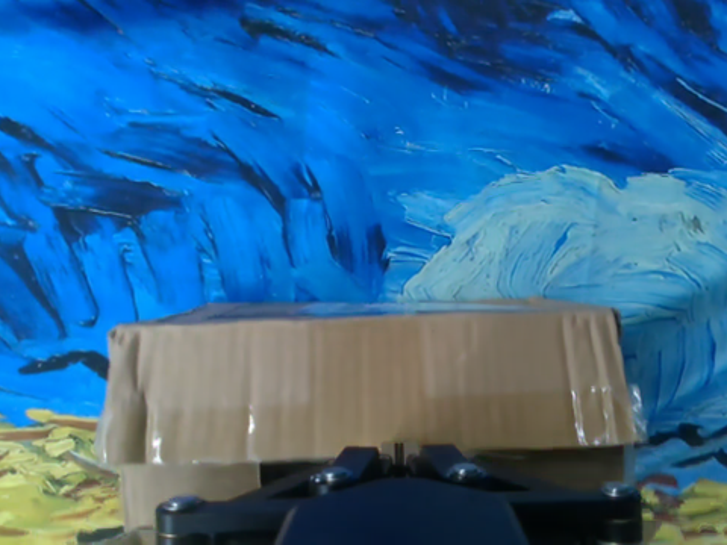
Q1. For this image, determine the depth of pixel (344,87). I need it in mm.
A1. 424

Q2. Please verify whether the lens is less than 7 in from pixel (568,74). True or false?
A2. false

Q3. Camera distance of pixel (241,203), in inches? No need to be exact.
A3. 17

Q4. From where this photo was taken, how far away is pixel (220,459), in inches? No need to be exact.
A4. 11

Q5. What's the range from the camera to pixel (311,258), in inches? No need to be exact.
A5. 17

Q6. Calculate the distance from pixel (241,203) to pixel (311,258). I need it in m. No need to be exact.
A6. 0.05

